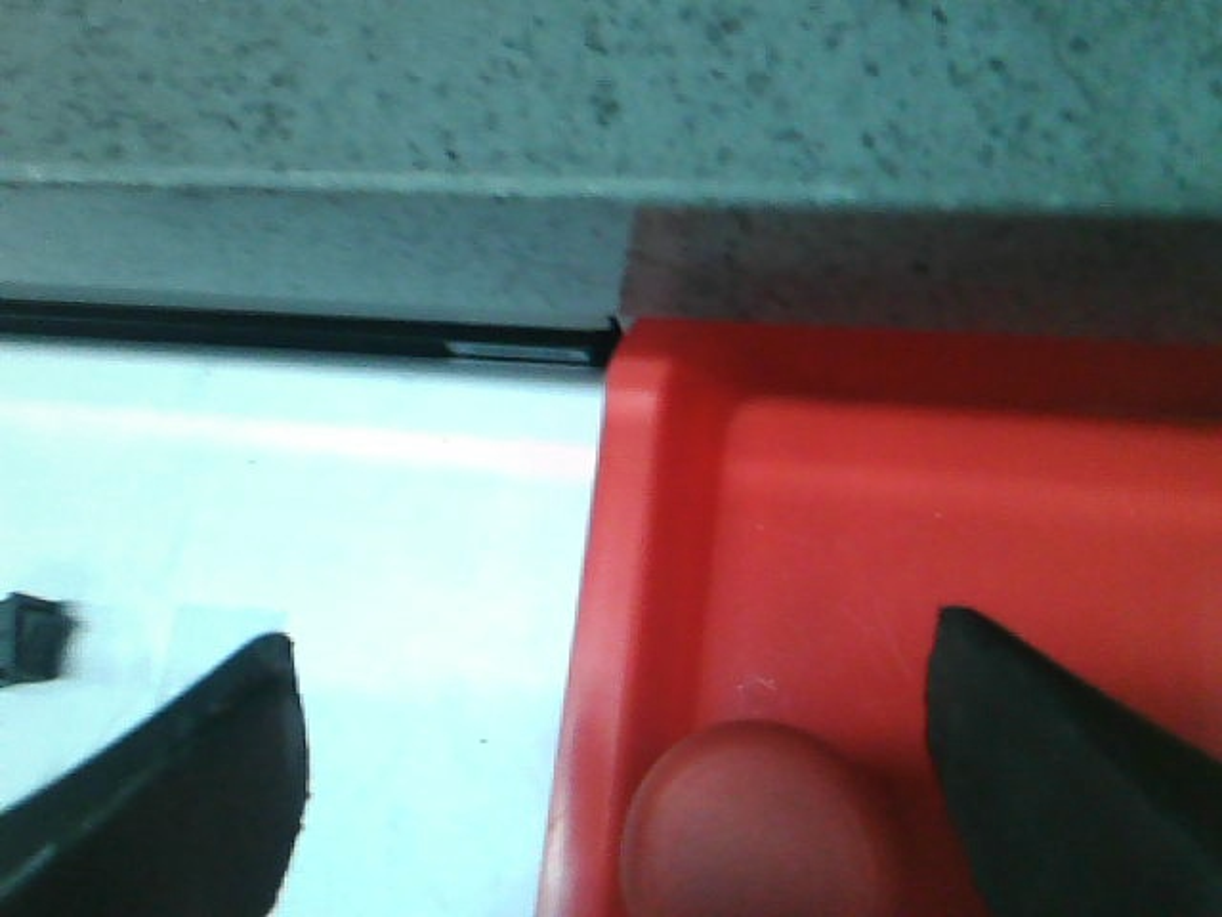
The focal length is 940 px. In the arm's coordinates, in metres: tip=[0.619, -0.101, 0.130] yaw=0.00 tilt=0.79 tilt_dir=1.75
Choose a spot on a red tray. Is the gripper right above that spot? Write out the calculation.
Red tray: at (898, 478)
Where the gripper would land: (660, 721)
Error right in the image ≈ 0.047 m
Error up in the image ≈ 0.061 m
Image right, in the arm's axes = (cos(yaw), sin(yaw)) = (cos(0.00), sin(0.00)) = (1.000, 0.000)
Image up, in the arm's axes = (-sin(yaw), cos(yaw)) = (0.000, 1.000)
Move = error right × image right + error up × image up = 0.047 × (1.000, 0.000) + 0.061 × (0.000, 1.000) = (0.047, 0.061) m
New position = tip + move = (0.619, -0.101) + (0.047, 0.061) = (0.666, -0.040) m
Length of the move = √(0.047² + 0.061²) = 0.077 m
Lined up (within 0.02 m)? 0.077 ≥ 0.02, so no
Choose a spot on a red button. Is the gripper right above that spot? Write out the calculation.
Red button: at (764, 826)
Where the gripper would land: (660, 721)
Error right in the image ≈ 0.014 m
Error up in the image ≈ -0.014 m
Image right, in the arm's axes = (cos(yaw), sin(yaw)) = (cos(0.00), sin(0.00)) = (1.000, 0.000)
Image up, in the arm's axes = (-sin(yaw), cos(yaw)) = (0.000, 1.000)
Move = error right × image right + error up × image up = 0.014 × (1.000, 0.000) + (-0.014) × (0.000, 1.000) = (0.014, -0.014) m
New position = tip + move = (0.619, -0.101) + (0.014, -0.014) = (0.633, -0.115) m
Length of the move = √(0.014² + (-0.014)²) = 0.01980 m
Lined up (within 0.02 m)? 0.01980 < 0.02, so yes
